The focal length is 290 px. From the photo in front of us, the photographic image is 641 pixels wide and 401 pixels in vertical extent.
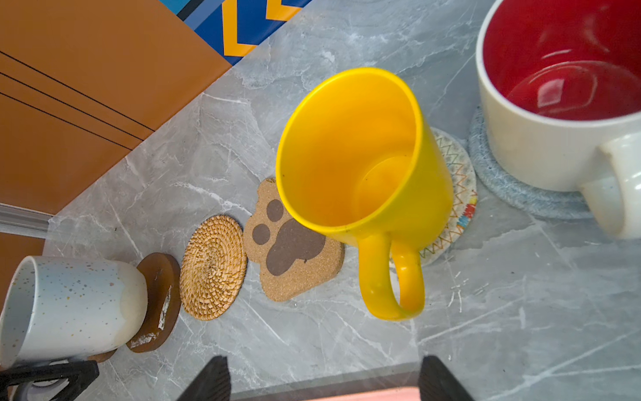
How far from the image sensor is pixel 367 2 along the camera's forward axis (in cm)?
31.4

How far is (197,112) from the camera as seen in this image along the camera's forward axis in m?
0.444

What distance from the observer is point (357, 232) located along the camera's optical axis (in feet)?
0.438

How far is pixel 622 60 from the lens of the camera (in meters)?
0.155

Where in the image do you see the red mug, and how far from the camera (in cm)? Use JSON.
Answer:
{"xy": [599, 77], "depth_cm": 16.3}

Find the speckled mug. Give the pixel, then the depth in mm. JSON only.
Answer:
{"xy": [70, 303], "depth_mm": 268}

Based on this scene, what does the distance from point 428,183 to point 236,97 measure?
1.092ft

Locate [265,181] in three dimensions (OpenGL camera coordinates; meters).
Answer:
(-0.058, 0.019, -0.314)

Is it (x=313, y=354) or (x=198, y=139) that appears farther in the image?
(x=198, y=139)

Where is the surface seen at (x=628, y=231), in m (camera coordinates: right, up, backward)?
(0.125, -0.012, -0.115)

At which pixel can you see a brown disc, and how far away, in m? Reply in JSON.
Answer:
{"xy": [159, 298], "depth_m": 0.348}

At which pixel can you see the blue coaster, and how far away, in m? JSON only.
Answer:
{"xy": [530, 201], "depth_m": 0.177}

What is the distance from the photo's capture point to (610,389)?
143 millimetres

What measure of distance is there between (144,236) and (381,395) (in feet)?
1.261

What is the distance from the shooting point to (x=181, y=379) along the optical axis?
1.013ft

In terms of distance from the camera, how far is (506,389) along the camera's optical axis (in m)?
0.165

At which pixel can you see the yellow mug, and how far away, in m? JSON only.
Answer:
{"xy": [355, 164], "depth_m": 0.212}

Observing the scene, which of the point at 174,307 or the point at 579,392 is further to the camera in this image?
the point at 174,307

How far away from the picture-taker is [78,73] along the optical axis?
431 millimetres

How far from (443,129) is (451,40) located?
0.258 feet

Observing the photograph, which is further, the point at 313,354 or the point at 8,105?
the point at 8,105

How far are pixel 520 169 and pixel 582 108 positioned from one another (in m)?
0.055

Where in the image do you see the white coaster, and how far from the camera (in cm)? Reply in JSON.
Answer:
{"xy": [459, 176], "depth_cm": 20.5}
